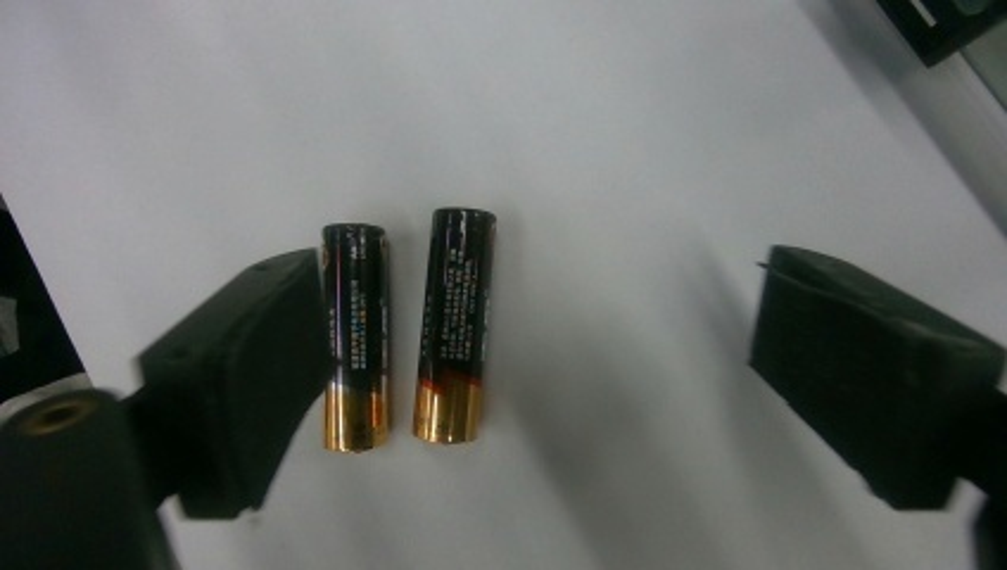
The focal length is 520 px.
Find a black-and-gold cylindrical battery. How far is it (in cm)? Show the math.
Position in the image: (459, 267)
Opposite edges: (444, 443), (464, 209)
Size in pixels = √((464 − 444)² + (443 − 209)²) = 235 px
Actual size ≈ 5.0 cm
Distance = focal length × actual size ÷ size in pixels = 520 × 5.0 ÷ 235 = 11.1 cm
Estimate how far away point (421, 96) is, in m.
0.123
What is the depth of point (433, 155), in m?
0.123
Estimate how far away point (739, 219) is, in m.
0.112
